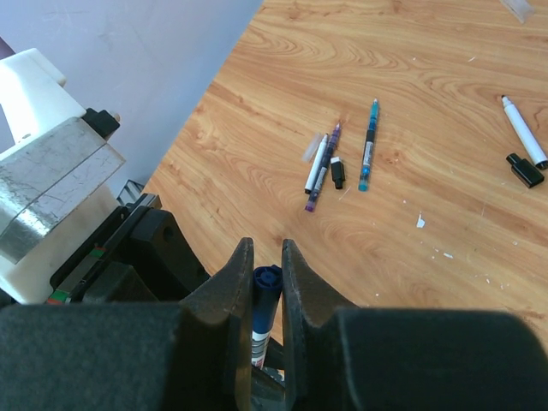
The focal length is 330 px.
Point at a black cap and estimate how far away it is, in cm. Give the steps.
Location: (526, 171)
Edges: (509, 154), (538, 184)
Size in the image = √((538 − 509)² + (184 − 154)²) = 42 px
Physical size ≈ 3.5 cm
Depth = focal length × physical size ÷ size in the image = 330 × 3.5 ÷ 42 = 27.5 cm
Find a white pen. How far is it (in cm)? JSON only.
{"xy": [539, 158], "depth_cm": 28.9}
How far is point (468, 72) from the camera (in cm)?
35.9
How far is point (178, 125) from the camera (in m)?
0.71
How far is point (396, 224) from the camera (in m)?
0.35
